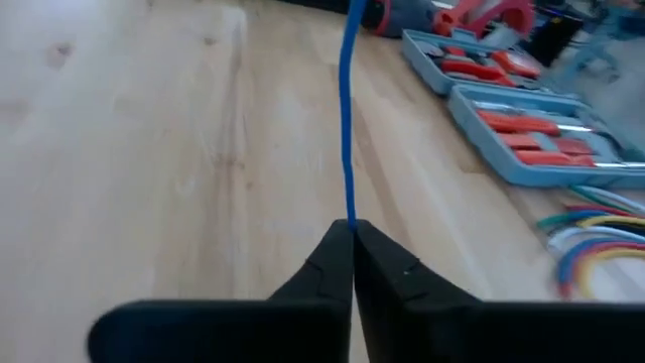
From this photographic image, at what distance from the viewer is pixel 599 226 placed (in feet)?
0.826

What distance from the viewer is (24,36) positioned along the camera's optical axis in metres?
0.252

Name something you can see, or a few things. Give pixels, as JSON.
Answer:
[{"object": "thin blue wire", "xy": [348, 120]}]

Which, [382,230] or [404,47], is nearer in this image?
[382,230]

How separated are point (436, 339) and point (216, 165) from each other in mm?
185

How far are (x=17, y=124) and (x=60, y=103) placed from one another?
28 millimetres

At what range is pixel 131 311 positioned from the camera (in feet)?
0.111

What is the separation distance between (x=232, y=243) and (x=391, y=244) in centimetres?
11.1

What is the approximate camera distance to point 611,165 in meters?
0.299

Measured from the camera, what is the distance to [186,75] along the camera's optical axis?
0.269 m

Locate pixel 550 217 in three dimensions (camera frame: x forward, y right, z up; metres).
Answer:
(0.249, 0.177, -0.028)

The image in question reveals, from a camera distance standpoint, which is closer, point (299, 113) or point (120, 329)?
point (120, 329)

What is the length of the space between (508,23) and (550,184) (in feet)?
1.108

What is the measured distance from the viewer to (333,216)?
0.202 metres

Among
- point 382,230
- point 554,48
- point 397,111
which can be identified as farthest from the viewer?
point 554,48

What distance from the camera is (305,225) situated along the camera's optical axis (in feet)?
0.631

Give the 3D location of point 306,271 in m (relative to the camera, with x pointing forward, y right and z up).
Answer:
(0.069, -0.003, -0.019)

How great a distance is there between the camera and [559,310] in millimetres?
35
